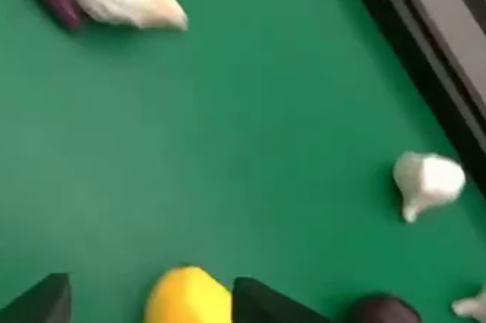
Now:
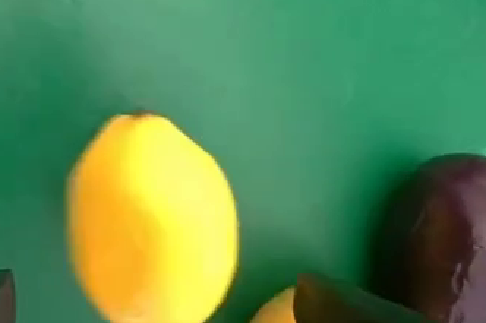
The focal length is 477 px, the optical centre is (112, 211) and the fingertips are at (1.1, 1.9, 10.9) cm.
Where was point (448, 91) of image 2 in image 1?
[361, 258]
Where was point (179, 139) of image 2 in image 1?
[209, 279]
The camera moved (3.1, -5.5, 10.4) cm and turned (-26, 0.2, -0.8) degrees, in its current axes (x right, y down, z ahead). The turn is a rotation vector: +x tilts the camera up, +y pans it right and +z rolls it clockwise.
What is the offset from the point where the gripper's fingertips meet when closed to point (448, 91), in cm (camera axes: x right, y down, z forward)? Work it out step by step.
Same point in image 1: (361, 258)
Lens distortion: small
Without the rotation = (361, 258) rotated by (26, -0.2, 0.8) degrees = (375, 38)
Parallax in x = 375 - 448 = -73 px
Pixels from centre = 375 - 112 = 263 px
Depth = (focal length × move right - pixels from centre × move ahead) / parallax = (477 × 3.1 - 263 × 10.4) / (-73) = (1478.7 - 2735.2) / (-73) = -1256.5 / (-73) = 17.2 cm
Right of the camera ≈ 12.3 cm
Down from the camera ≈ -4.4 cm
Offset = (right, down, depth) - fingertips = (12.3, -4.4, 17.2) - (1.1, 1.9, 10.9) = (11.2, -6.3, 6.3) cm
If I closed now, would that point be between the fingertips? no
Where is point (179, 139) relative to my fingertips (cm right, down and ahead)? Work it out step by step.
Same point in image 1: (209, 279)
Lens distortion: small
Without the rotation = (209, 279) rotated by (26, -0.2, 0.8) degrees = (212, 59)
Parallax in y = 59 - 139 = -80 px
Pixels from centre = 59 - 211 = -152 px
Depth = (focal length × move down - pixels from centre × move ahead) / parallax = (477 × (-5.5) - (-152) × 10.4) / (-80) = (-2623.5 - (-1580.8)) / (-80) = -1042.7 / (-80) = 13.0 cm
Right of the camera = (x - centre x) × depth / focal length = (179 - 112) × 13.0 / 477 = 1.8 cm
Down from the camera = (y - centre y) × depth / focal length = (139 - 211) × 13.0 / 477 = -2.0 cm
Offset = (right, down, depth) - fingertips = (1.8, -2.0, 13.0) - (1.1, 1.9, 10.9) = (0.7, -3.9, 2.1) cm
If I closed now, would that point be between the fingertips? no
